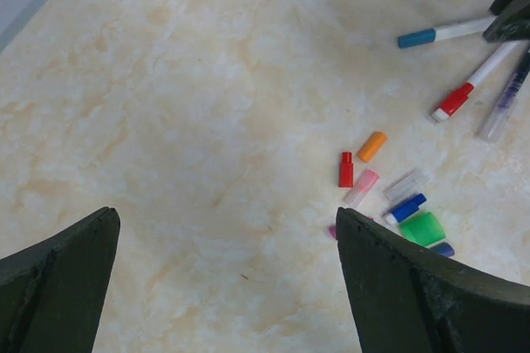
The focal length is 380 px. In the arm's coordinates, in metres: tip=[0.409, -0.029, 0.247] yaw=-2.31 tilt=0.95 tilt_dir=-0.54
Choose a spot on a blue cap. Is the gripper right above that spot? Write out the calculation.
Blue cap: pixel (424, 37)
Spot straight below the gripper: (286, 200)
Gap right in the picture ≈ 0.127 m
Gap up in the picture ≈ 0.151 m
Picture right, in the arm's axes = (cos(yaw), sin(yaw)) = (cos(-2.31), sin(-2.31)) = (-0.674, -0.739)
Picture up, in the arm's axes = (-sin(yaw), cos(yaw)) = (0.739, -0.674)
Move = gap right * picture right + gap up * picture up = 0.127 * (-0.674, -0.739) + 0.151 * (0.739, -0.674) = (0.026, -0.196) m
Target = tip + move = (0.409, -0.029) + (0.026, -0.196) = (0.435, -0.225) m
Distance to move = sqrt(0.026^2 + (-0.196)^2) = 0.198 m
Lined up (within 0.02 m)? 0.198 >= 0.02, so no
